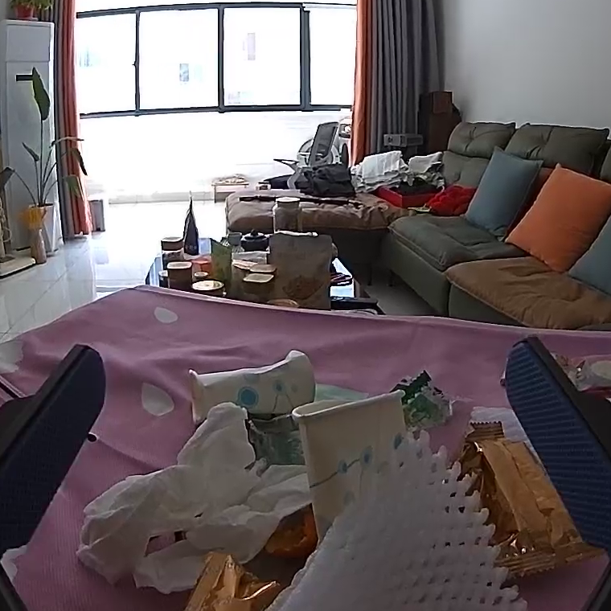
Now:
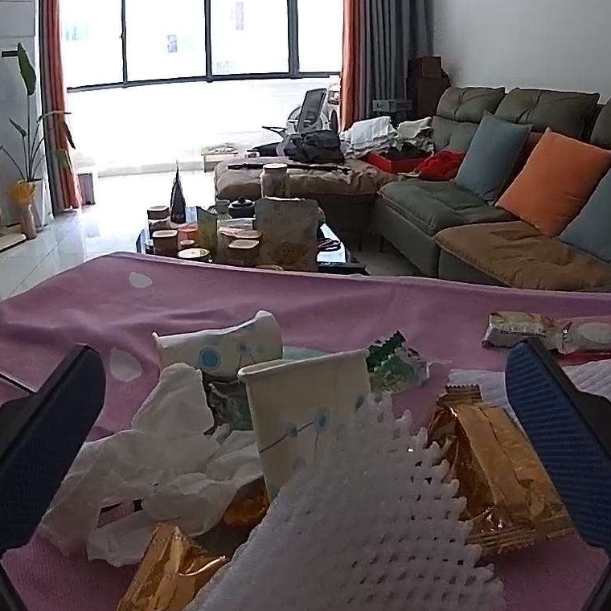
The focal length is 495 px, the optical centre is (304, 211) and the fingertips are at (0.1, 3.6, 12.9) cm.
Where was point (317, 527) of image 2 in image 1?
[368, 554]
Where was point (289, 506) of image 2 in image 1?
[343, 535]
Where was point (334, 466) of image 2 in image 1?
[381, 499]
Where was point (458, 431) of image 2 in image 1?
[483, 465]
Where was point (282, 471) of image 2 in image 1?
[334, 504]
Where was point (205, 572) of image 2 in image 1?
[260, 597]
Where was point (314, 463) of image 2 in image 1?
[362, 496]
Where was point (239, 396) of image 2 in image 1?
[274, 433]
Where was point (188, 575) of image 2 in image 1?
[244, 599]
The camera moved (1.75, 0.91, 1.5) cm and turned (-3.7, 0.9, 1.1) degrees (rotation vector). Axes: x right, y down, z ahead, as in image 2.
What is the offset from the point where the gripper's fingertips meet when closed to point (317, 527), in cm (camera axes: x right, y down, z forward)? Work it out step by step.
Same point in image 1: (368, 554)
Lens distortion: too large to triangulate
Depth: about 13.0 cm
Right of the camera: about 0.4 cm
Down from the camera: about 9.8 cm
From the fingertips = (right, down, depth) - fingertips = (0.4, 9.8, 13.0) - (0.1, 3.6, 12.9) = (0.3, 6.2, 0.1) cm
Would closing now pinch that exact spot? no
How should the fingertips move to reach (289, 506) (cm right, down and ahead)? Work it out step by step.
Same point in image 1: (343, 535)
Lens distortion: too large to triangulate
Depth: about 13.4 cm
Right of the camera: about -0.5 cm
Down from the camera: about 9.2 cm
From the fingertips = (right, down, depth) - fingertips = (-0.5, 9.2, 13.4) - (0.1, 3.6, 12.9) = (-0.6, 5.6, 0.5) cm
Would closing now pinch that exact spot? no
